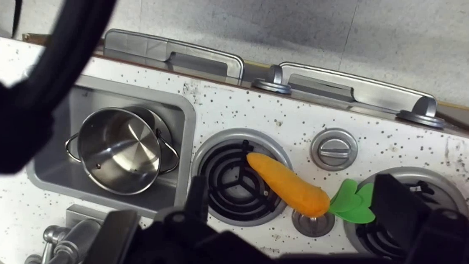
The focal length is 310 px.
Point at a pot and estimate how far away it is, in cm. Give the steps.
Position in the image: (119, 152)
Opposite edges: (94, 111), (147, 187)
Size in the image = √((147 − 94)² + (187 − 111)²) = 93 px
Physical size ≈ 12.8 cm
Depth = focal length × physical size ÷ size in the image = 310 × 12.8 ÷ 93 = 42.7 cm
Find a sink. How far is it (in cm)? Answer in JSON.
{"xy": [188, 147], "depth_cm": 40.7}
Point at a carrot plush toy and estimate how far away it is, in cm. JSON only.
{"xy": [289, 184], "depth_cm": 35.0}
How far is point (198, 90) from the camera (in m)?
0.388
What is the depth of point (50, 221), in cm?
50.4
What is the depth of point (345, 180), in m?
0.372
